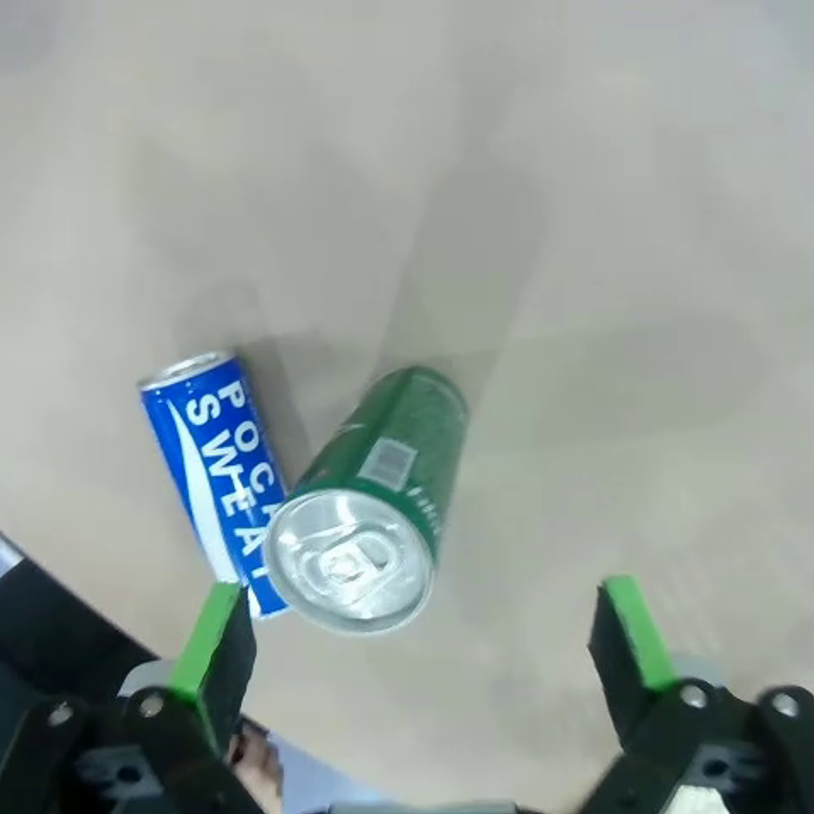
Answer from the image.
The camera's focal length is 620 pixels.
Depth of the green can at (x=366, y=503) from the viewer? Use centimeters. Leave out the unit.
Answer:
16.9
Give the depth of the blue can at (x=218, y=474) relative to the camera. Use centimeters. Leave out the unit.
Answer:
28.0
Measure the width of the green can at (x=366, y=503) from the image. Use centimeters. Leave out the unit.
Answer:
4.6
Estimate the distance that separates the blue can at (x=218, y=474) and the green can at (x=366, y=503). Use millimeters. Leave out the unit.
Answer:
131
